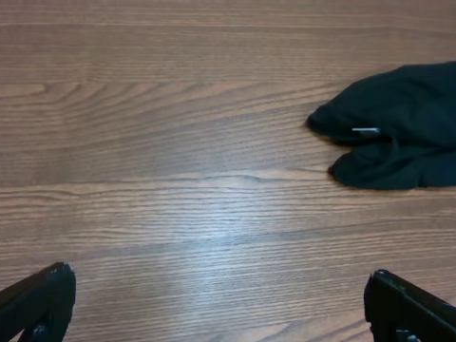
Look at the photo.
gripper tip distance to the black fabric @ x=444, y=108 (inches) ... 16
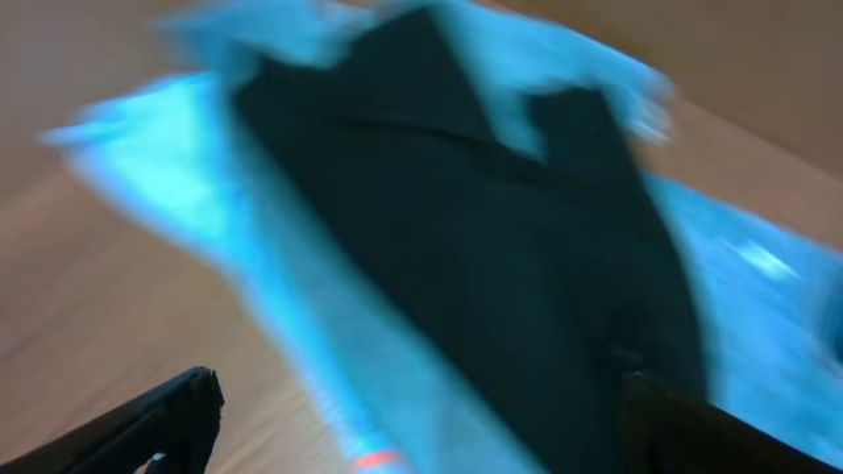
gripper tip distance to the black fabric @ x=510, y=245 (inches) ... 10
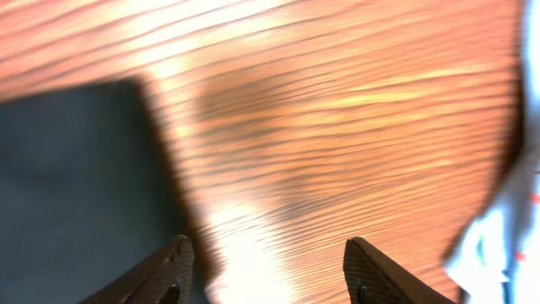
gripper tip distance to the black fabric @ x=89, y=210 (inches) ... 6
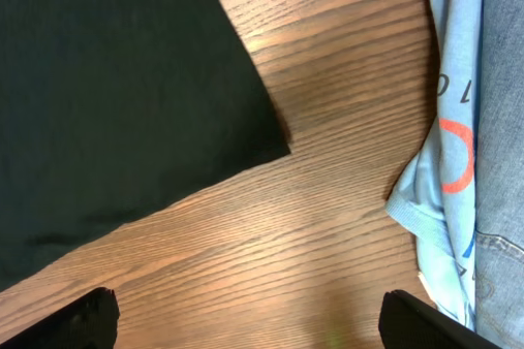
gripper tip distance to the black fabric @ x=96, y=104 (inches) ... 9
